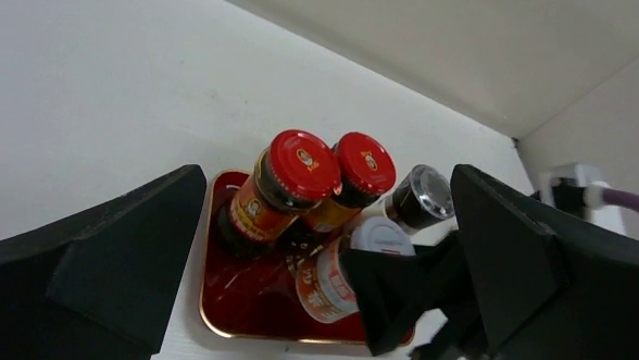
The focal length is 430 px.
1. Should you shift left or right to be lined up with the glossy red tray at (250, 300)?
left
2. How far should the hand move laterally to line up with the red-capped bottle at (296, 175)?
29 mm to the left
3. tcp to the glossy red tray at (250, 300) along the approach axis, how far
~41 mm
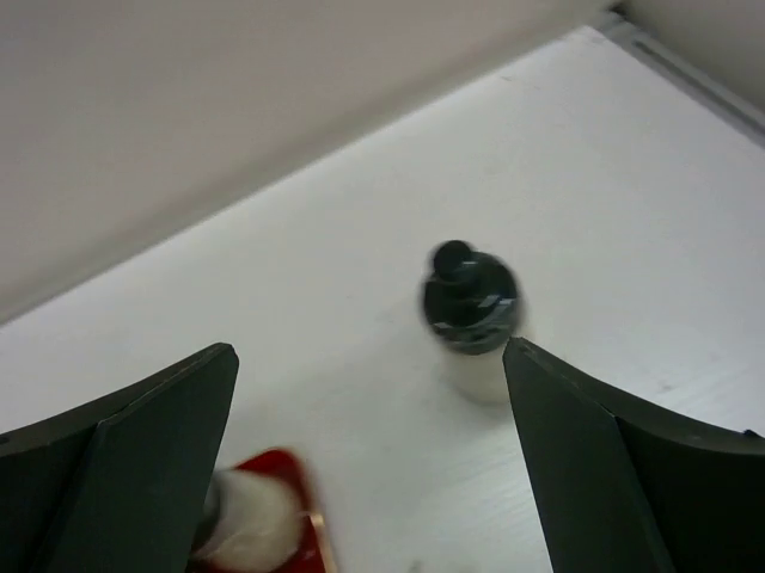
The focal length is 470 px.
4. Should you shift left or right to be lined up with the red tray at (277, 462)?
left
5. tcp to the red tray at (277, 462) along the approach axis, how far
~52 mm
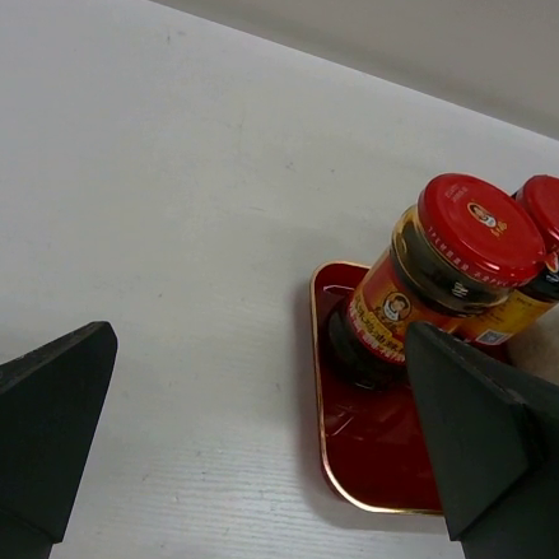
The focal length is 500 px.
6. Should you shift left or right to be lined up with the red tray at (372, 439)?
right
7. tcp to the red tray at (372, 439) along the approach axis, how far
~31 mm
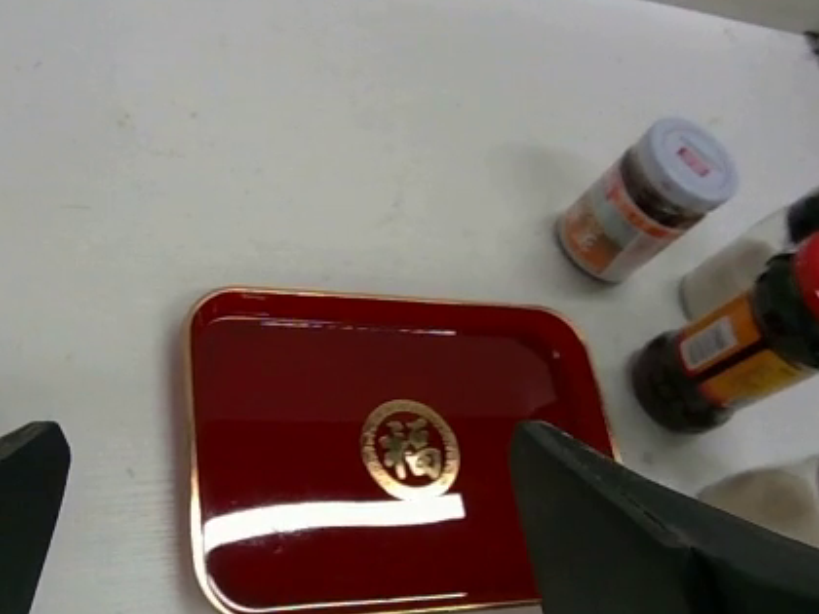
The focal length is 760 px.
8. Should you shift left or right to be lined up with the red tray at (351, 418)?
right
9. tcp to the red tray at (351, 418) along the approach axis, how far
~146 mm
